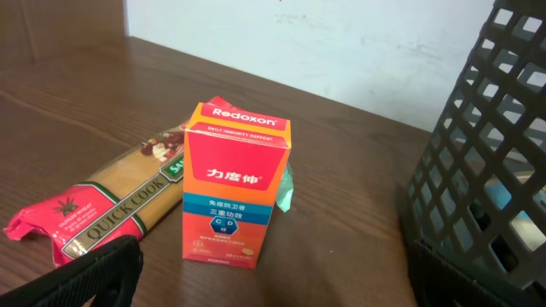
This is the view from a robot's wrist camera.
the orange Redoxon box located at (237, 139) distance (gripper tips) ... 3.7 in
